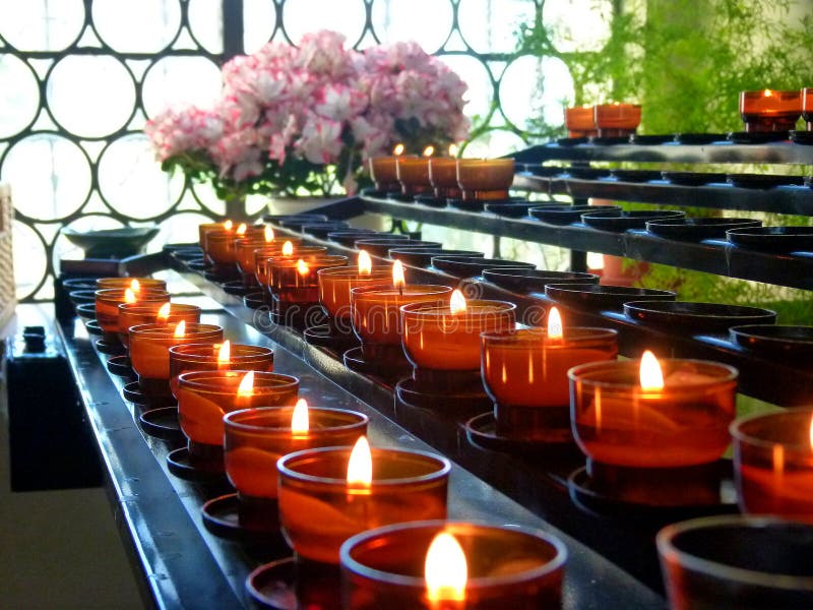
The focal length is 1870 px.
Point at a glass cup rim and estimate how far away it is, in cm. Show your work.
Position in the image: (442, 526)
Opposite edges: (338, 552), (566, 554)
Size in the image = √((566 − 338)² + (554 − 552)²) = 228 px
Actual size ≈ 6.9 cm
Distance = focal length × actual size / size in the image = 1870 × 6.9 / 228 = 56.6 cm
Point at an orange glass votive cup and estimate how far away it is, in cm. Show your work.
Position in the image: (356, 506)
Opposite edges: (280, 510), (447, 478)
Size in the image = √((447 − 280)² + (510 − 478)²) = 170 px
Actual size ≈ 5.8 cm
Distance = focal length × actual size / size in the image = 1870 × 5.8 / 170 = 63.8 cm
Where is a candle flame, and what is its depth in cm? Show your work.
Position in the image: (445, 569)
Opposite edges: (444, 532), (446, 601)
Size in the image = √((446 − 444)² + (601 − 532)²) = 69 px
Actual size ≈ 2.0 cm
Distance = focal length × actual size / size in the image = 1870 × 2.0 / 69 = 54.2 cm
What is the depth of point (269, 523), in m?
0.740
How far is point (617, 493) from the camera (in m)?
0.680
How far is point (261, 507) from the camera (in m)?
0.742
